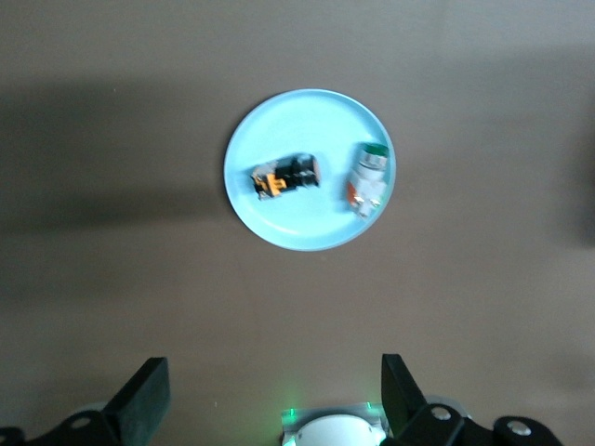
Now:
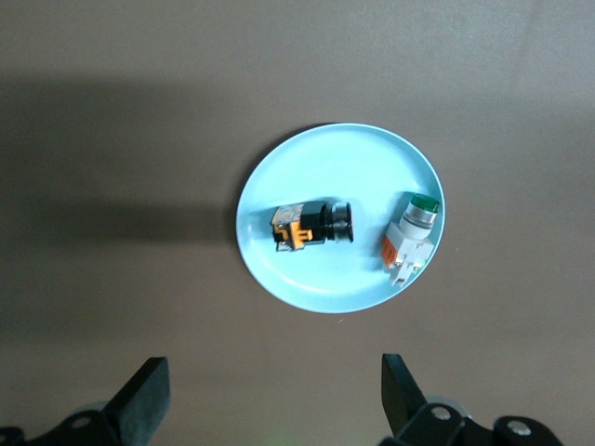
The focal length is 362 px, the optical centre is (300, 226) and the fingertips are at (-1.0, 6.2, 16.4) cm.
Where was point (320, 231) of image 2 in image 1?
[291, 179]
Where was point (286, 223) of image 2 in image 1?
[263, 175]
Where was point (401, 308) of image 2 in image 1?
[371, 242]
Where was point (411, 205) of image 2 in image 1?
[364, 152]
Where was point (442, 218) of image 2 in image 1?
[392, 161]
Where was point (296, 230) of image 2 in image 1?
[271, 180]
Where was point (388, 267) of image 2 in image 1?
[352, 206]
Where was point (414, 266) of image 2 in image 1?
[372, 202]
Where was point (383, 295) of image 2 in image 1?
[353, 231]
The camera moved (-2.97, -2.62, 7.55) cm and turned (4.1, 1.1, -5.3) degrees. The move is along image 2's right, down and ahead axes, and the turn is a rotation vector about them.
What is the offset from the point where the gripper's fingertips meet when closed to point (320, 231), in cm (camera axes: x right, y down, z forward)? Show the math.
Match in image 1: (291, 179)
Lens distortion: small
Corrected for the turn = (291, 179) rotated by (-4.1, -1.1, 5.3) degrees = (287, 204)
Disparity in x = 287 - 320 = -33 px
Pixels from centre = 287 - 300 = -13 px
Depth = (focal length · move right - pixels from centre · move ahead) / disparity = (362 · (-2.97) - (-13) · 7.55) / (-33) = (-1075.14 - (-98.15)) / (-33) = -976.99 / (-33) = 29.6 cm
Right of the camera = (x - centre x) · depth / focal length = (320 - 300) · 29.6 / 362 = 1.6 cm
Down from the camera = (y - centre y) · depth / focal length = (231 - 226) · 29.6 / 362 = 0.4 cm
From the fingertips = (right, down, depth) - fingertips = (1.6, 0.4, 29.6) - (-1.0, 6.2, 16.4) = (2.6, -5.8, 13.2) cm
Between the fingers? no
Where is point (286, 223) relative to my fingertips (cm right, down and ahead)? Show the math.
Match in image 1: (263, 175)
Lens distortion: small
Corrected for the turn = (263, 175) rotated by (-4.1, -1.1, 5.3) degrees = (260, 198)
Disparity in x = 260 - 286 = -26 px
Pixels from centre = 260 - 300 = -40 px
Depth = (focal length · move right - pixels from centre · move ahead) / disparity = (362 · (-2.97) - (-40) · 7.55) / (-26) = (-1075.14 - (-302)) / (-26) = -773.14 / (-26) = 29.7 cm
Right of the camera = (x - centre x) · depth / focal length = (286 - 300) · 29.7 / 362 = -1.1 cm
Down from the camera = (y - centre y) · depth / focal length = (223 - 226) · 29.7 / 362 = -0.2 cm
From the fingertips = (right, down, depth) - fingertips = (-1.1, -0.2, 29.7) - (-1.0, 6.2, 16.4) = (-0.1, -6.4, 13.3) cm
Between the fingers? no
